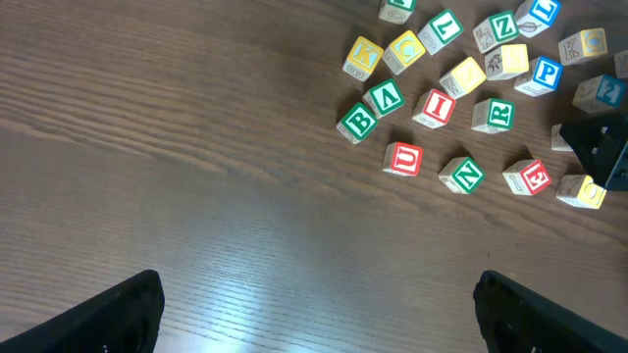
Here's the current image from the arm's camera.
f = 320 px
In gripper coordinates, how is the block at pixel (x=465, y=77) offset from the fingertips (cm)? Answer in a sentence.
The TCP reaches the block at pixel (x=465, y=77) after a tool-frame translation of 16 cm right, 2 cm up and 28 cm forward.
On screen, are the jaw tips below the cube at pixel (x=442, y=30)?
Yes.
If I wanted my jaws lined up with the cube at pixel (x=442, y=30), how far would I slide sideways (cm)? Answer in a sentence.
To line the gripper up with the cube at pixel (x=442, y=30), it needs to move 13 cm right.
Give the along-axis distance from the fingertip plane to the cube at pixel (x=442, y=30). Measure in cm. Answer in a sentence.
For the fingertips to be even with the cube at pixel (x=442, y=30), the arm must advance 30 cm.
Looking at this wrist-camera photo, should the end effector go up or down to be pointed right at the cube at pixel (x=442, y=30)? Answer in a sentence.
To face the cube at pixel (x=442, y=30) head-on, the arm should shift in its camera frame up.
